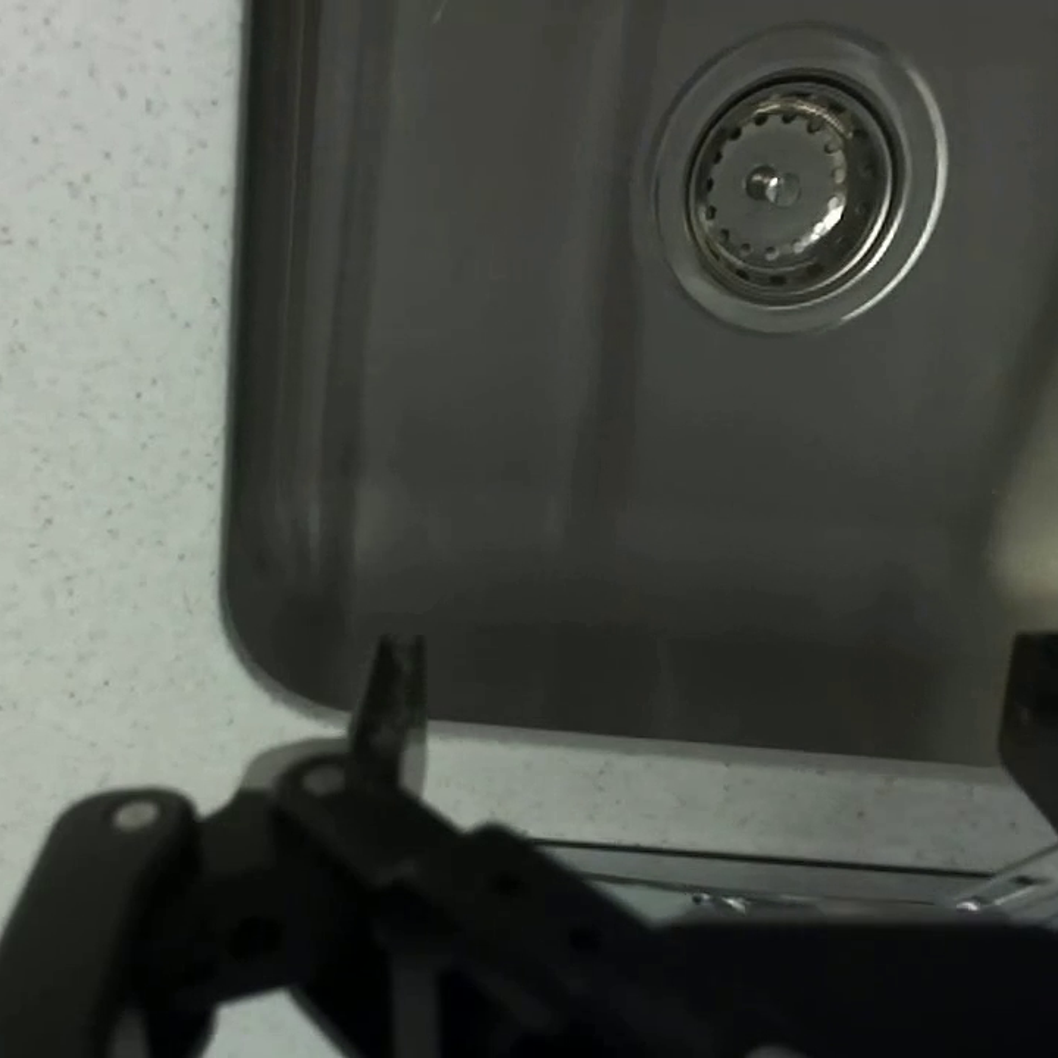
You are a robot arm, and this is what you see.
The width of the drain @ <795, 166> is 8.3 cm.
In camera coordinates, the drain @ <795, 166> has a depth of 43.1 cm.
